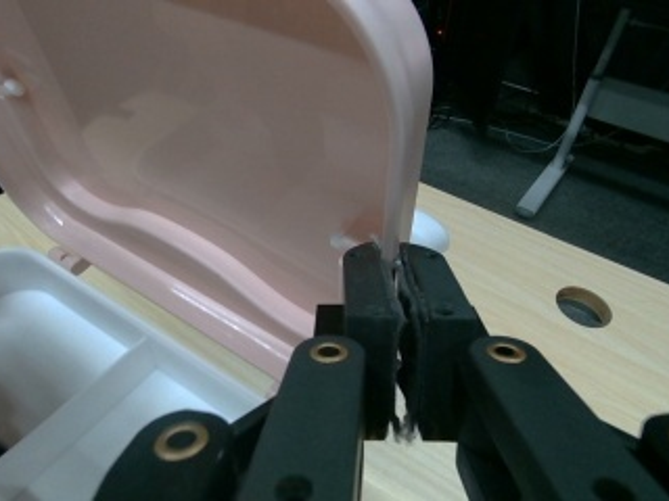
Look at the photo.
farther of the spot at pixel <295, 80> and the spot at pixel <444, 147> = The spot at pixel <444, 147>
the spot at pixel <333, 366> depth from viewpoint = 0.07 metres
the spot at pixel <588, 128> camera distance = 1.78 metres
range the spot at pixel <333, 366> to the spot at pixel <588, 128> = 2.05 metres
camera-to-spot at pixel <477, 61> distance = 1.86 metres
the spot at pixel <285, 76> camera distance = 0.14 metres
